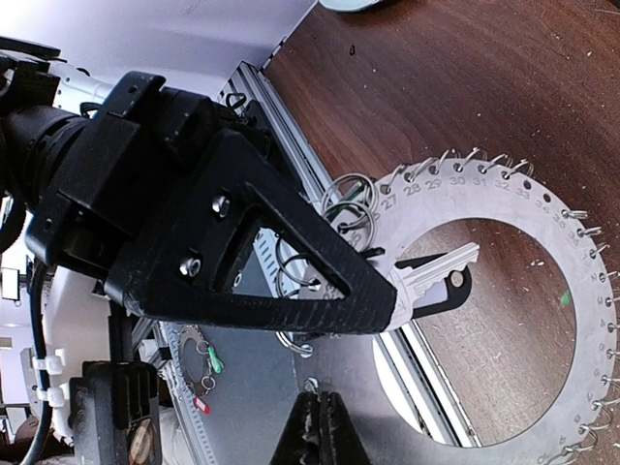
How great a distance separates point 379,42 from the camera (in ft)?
1.128

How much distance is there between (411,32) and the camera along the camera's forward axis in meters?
0.314

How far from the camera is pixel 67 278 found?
89 mm

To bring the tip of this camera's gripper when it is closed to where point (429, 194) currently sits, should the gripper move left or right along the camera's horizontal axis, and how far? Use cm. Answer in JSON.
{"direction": "right", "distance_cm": 4.1}

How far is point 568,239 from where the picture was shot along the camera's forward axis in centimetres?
11.2

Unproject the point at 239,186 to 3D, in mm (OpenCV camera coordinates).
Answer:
(-23, -13, 99)

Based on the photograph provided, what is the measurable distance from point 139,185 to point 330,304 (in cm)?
6.5

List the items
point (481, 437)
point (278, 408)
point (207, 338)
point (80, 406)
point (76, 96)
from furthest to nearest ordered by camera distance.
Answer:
point (207, 338) > point (278, 408) > point (76, 96) > point (481, 437) > point (80, 406)

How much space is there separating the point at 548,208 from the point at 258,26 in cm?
53.5

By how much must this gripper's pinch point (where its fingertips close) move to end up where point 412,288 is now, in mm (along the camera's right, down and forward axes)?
(31, -35, 13)

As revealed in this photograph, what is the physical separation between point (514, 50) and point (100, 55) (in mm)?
585

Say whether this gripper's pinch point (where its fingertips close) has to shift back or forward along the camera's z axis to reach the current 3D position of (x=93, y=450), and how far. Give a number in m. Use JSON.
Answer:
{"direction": "back", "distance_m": 0.017}

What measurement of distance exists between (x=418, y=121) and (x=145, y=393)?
312mm

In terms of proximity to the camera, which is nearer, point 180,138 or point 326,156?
point 180,138

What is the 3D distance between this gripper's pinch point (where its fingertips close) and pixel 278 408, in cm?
35.8

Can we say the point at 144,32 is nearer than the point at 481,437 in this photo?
No

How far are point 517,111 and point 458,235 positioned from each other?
12.4 centimetres

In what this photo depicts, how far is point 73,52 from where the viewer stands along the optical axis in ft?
1.256

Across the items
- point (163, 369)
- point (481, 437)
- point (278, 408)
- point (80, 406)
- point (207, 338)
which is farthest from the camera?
point (163, 369)

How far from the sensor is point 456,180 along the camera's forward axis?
118 millimetres

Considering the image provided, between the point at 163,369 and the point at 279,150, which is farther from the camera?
the point at 163,369

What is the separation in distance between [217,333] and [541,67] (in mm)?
554

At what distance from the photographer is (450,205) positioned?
4.61 inches

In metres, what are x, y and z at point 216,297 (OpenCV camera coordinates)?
(-0.028, 0.020, 0.091)

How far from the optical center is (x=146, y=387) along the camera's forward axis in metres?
0.104

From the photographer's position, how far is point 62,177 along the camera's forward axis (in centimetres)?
7.0

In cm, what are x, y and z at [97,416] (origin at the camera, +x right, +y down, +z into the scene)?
(-7.1, 6.1, 7.9)
